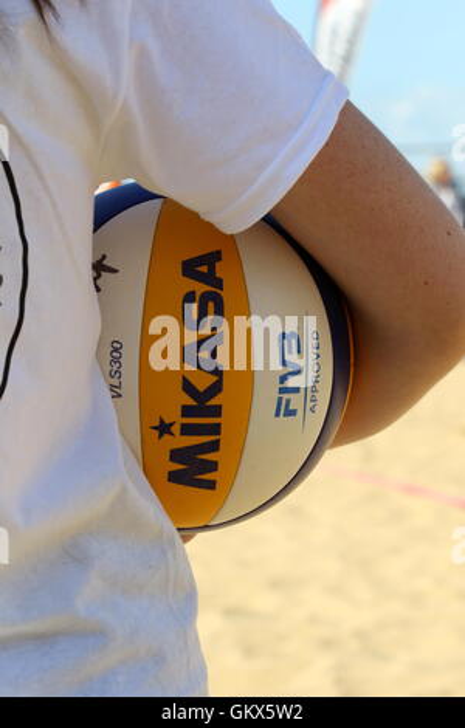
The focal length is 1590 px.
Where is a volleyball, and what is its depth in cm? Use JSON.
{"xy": [217, 357], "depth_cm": 91.9}
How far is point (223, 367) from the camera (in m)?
0.925
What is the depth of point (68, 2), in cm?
73.2
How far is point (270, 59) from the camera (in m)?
0.763
